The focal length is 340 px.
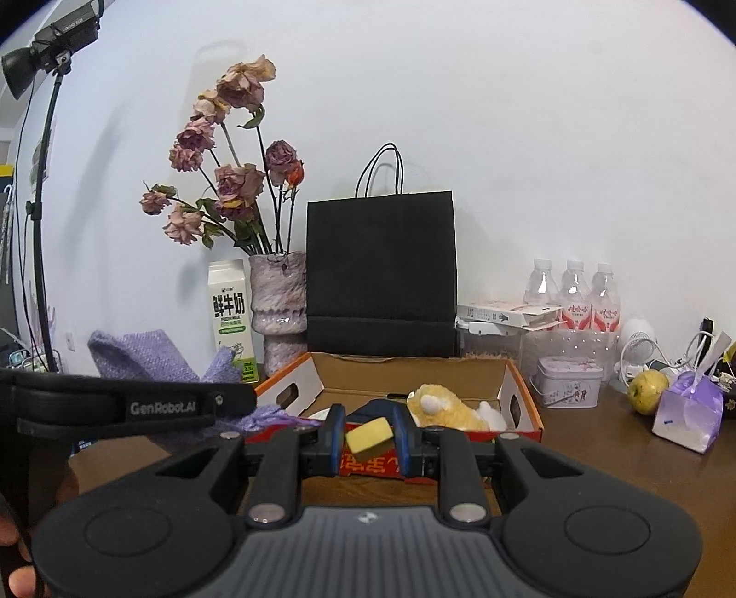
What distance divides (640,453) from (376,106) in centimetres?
74.9

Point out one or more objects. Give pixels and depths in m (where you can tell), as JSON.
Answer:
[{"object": "small spongy-looking cube", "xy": [369, 441], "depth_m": 0.113}, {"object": "fluffy yellow plush toy", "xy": [441, 406], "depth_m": 0.341}, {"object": "embossed tin", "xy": [568, 382], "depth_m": 0.463}, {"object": "lilac packet", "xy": [690, 414]}, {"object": "shallow cardboard tray", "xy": [520, 391], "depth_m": 0.400}, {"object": "yellowish pear", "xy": [649, 391], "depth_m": 0.381}]

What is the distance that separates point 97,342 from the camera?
4.83 inches

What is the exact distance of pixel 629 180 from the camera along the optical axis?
1.535 feet

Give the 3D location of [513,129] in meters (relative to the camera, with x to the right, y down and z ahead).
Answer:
(0.272, -0.382, 0.522)

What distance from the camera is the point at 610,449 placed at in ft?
1.12

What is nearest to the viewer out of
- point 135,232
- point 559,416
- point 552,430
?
point 552,430

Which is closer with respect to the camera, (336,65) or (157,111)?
(336,65)

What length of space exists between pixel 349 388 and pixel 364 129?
0.51 m

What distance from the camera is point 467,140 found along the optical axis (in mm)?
555

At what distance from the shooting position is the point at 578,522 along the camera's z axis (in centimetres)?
4.6

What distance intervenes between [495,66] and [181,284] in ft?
3.04

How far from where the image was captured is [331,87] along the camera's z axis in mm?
602

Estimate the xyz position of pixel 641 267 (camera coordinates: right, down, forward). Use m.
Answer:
(0.526, -0.126, 0.498)

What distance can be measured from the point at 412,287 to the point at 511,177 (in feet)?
0.96

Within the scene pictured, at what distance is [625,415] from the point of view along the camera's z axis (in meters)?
0.42

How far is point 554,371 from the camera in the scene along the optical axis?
18.49 inches

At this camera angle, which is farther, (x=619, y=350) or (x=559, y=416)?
(x=619, y=350)
